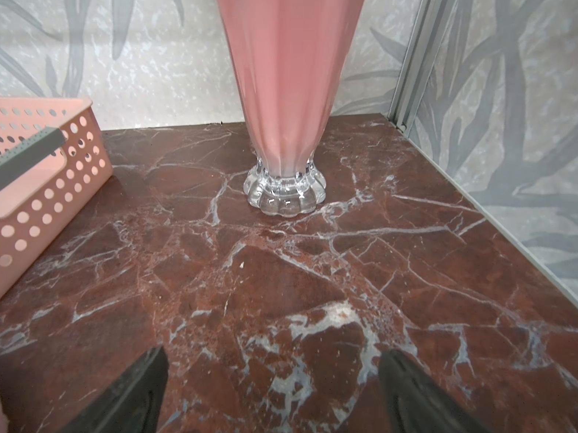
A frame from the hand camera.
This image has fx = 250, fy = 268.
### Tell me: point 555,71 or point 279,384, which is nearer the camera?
point 279,384

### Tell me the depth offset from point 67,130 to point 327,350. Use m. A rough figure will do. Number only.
-0.05

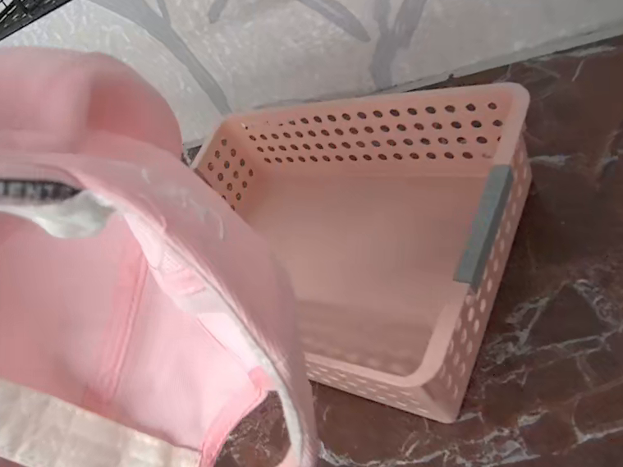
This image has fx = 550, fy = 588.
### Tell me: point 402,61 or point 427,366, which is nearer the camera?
point 427,366

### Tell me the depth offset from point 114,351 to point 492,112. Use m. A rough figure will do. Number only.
0.18

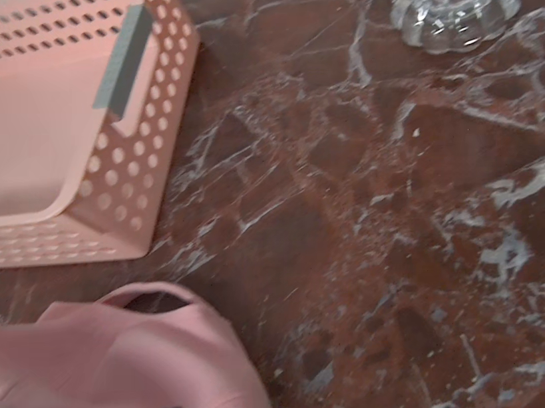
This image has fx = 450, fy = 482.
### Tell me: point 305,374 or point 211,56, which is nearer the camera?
point 305,374

